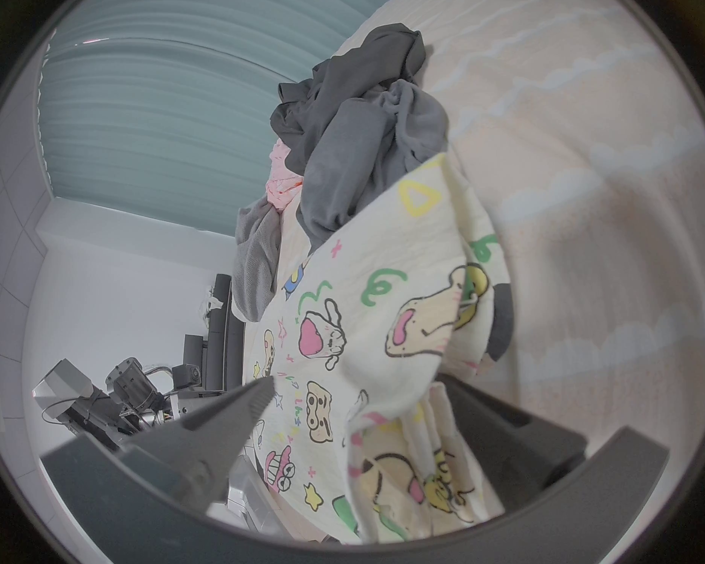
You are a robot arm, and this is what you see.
nearer the camera? the spot at pixel (491, 153) or the spot at pixel (219, 155) Measured from the camera, the closer of the spot at pixel (491, 153) and the spot at pixel (219, 155) is the spot at pixel (491, 153).
Is it the case that the spot at pixel (220, 200) is closer to the camera than the spot at pixel (255, 315)? True or false? false
depth of the spot at pixel (261, 115)
[millimetres] Looking through the camera, the spot at pixel (261, 115) is about 1006 mm away.
What's the depth of the spot at pixel (207, 154) in this frame (millimetres)? From the viewpoint of this photo, the spot at pixel (207, 154) is 1158 mm away.
